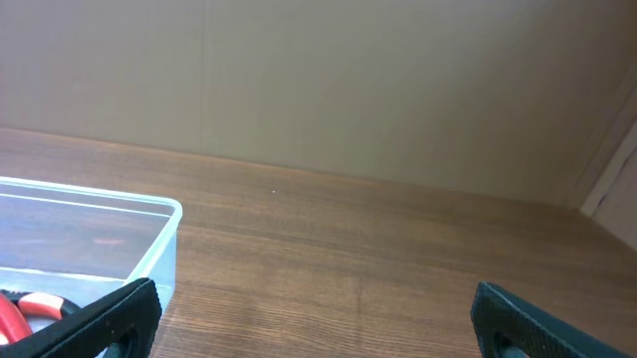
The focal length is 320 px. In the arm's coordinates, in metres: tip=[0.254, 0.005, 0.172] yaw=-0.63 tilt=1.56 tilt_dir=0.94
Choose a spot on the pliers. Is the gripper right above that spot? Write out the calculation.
Pliers: pixel (21, 303)
Spot straight below the gripper: below the picture
Gap right in the picture: about -0.226 m
Gap up in the picture: about 0.125 m
Picture right, in the arm's axes = (cos(yaw), sin(yaw)) = (cos(-0.63), sin(-0.63)) = (0.808, -0.589)
Picture up, in the arm's axes = (-sin(yaw), cos(yaw)) = (0.589, 0.808)
Move = gap right * picture right + gap up * picture up = -0.226 * (0.808, -0.589) + 0.125 * (0.589, 0.808) = (-0.109, 0.234) m
Goal = tip + move = (0.254, 0.005) + (-0.109, 0.234) = (0.145, 0.239) m
Length of the move = sqrt((-0.109)^2 + 0.234^2) = 0.258 m
Lined up (within 0.02 m)? 0.258 >= 0.02, so no
